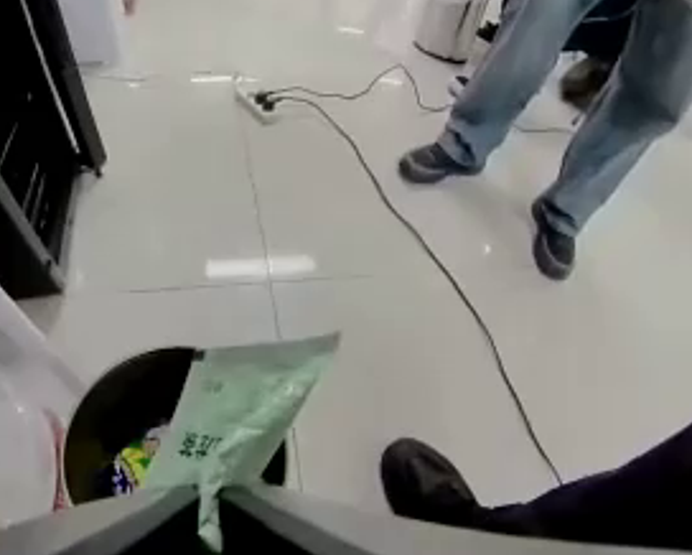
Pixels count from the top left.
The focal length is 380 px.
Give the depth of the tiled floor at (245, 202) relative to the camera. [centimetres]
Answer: Close to 80 cm.
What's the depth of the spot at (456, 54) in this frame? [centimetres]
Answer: The spot at (456, 54) sits about 156 cm away.
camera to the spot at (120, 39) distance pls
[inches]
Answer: Its depth is about 40 in.
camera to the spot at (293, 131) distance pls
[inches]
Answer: The spot at (293, 131) sits about 39 in away.
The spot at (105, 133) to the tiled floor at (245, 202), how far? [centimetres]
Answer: roughly 45 cm
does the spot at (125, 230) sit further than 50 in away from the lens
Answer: nope
